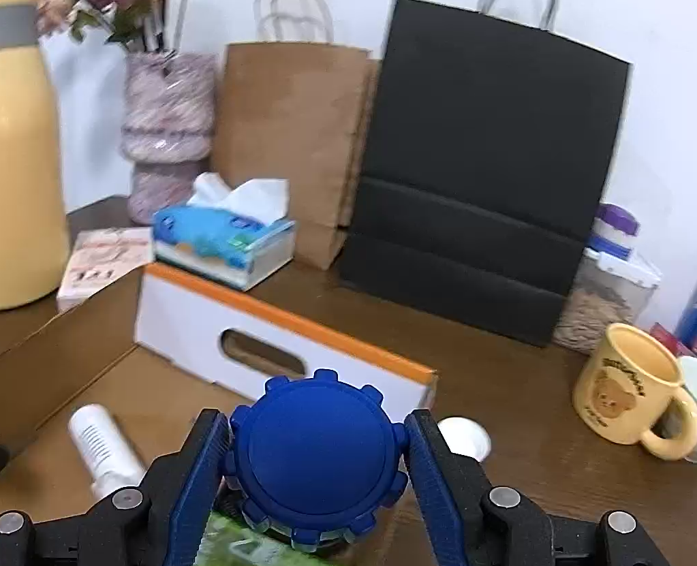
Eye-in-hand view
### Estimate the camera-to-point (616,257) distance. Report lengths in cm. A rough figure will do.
38

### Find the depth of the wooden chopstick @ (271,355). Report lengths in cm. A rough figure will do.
No wooden chopstick visible

